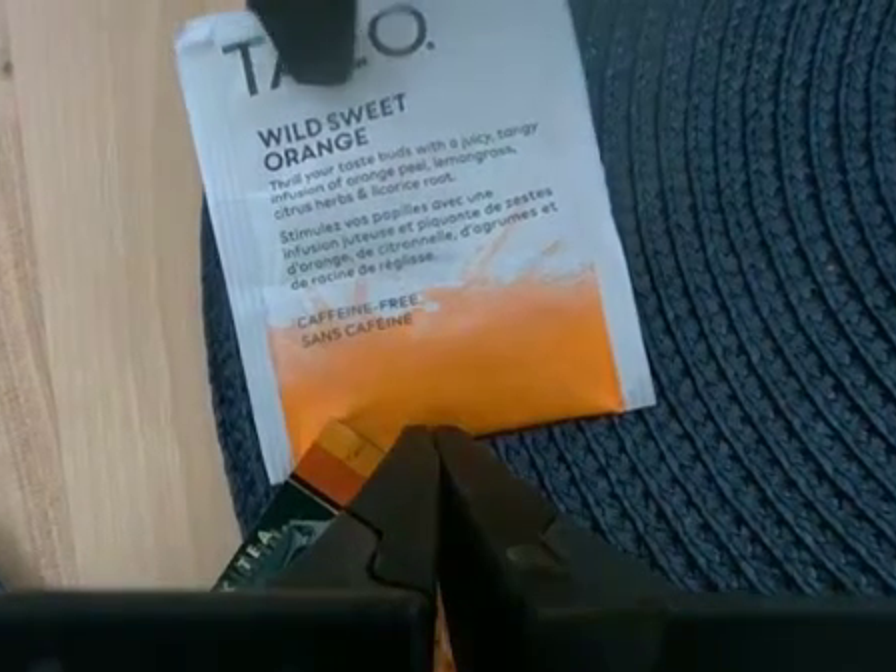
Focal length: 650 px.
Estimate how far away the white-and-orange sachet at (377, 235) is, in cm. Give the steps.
Real span: about 6.7 cm
Edge pixels: (225, 269), (604, 185)
Apparent span = sqrt((604 - 225)^2 + (269 - 185)^2) = 388 px
Distance = focal length * real span / apparent span = 650 * 6.7 / 388 = 11.2 cm
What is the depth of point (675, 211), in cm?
11.2
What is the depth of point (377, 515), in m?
0.074
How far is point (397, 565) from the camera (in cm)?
6.3
